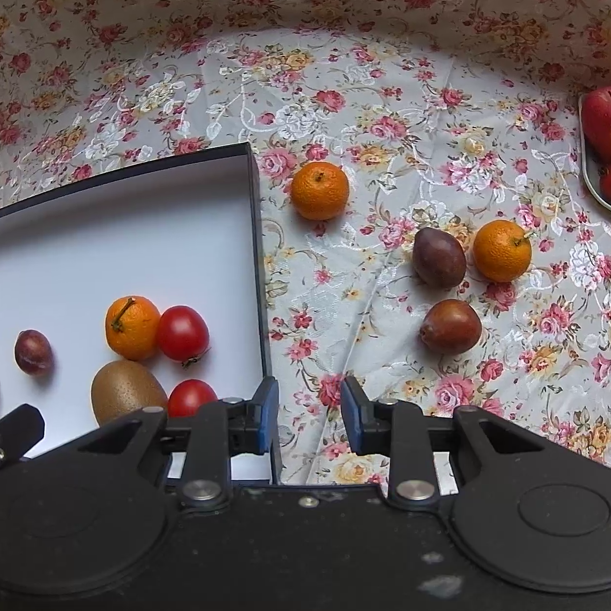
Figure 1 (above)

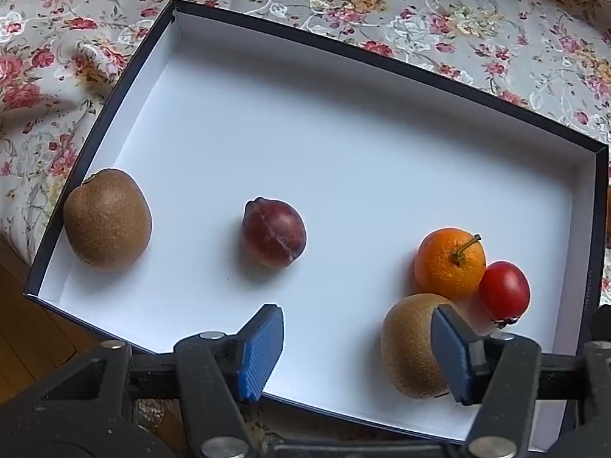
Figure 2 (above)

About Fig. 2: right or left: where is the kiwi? left
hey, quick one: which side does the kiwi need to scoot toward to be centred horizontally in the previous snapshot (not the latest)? right
